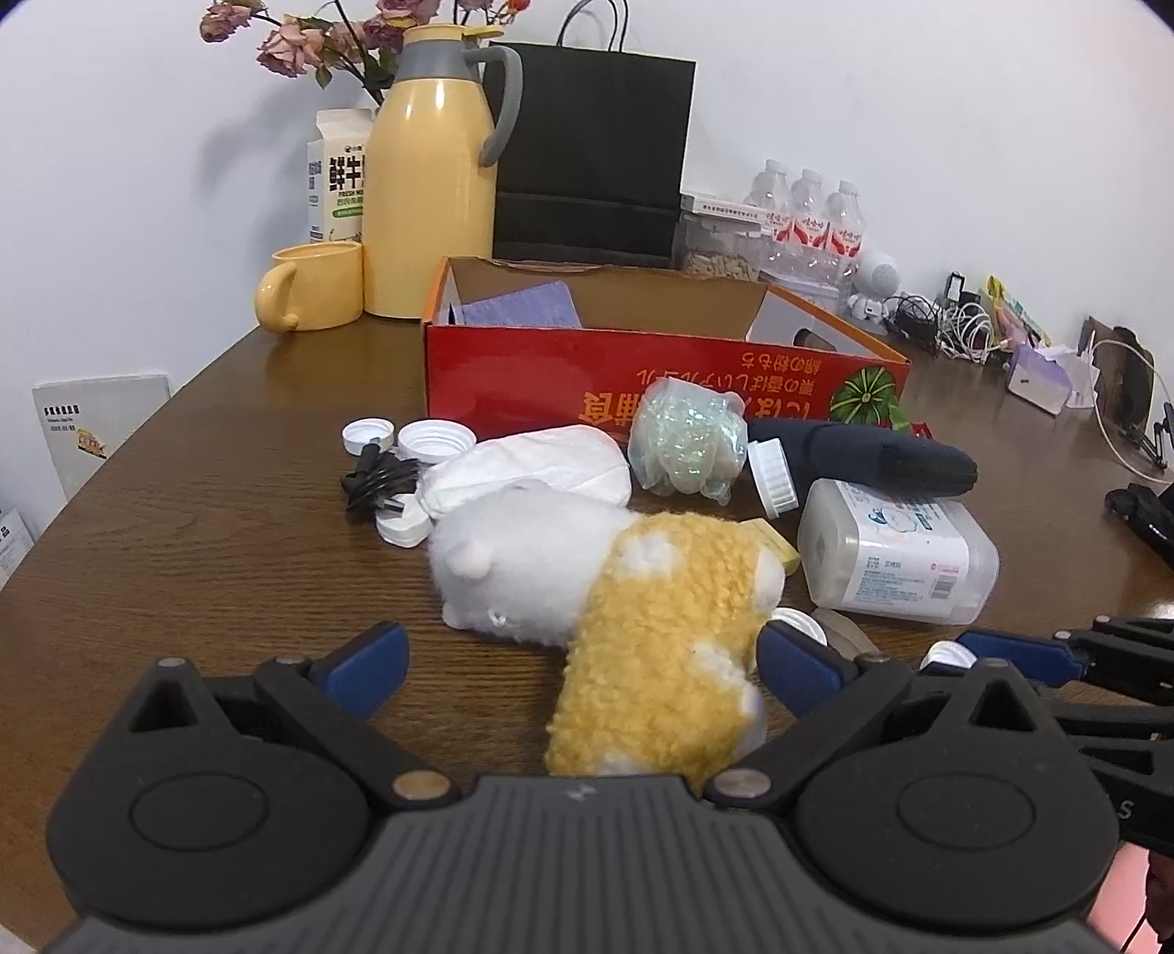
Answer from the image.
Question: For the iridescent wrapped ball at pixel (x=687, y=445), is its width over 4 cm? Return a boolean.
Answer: True

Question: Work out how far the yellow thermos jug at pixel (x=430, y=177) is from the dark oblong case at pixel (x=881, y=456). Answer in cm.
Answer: Approx. 44.7 cm.

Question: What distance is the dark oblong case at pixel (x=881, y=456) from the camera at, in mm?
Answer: Approx. 224 mm.

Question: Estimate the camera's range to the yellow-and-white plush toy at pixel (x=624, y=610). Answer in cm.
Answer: Approx. 14.4 cm.

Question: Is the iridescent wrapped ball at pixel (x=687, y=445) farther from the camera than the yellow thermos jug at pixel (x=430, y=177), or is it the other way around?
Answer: The yellow thermos jug.

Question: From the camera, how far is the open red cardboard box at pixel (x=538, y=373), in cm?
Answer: Approx. 29.0 cm.

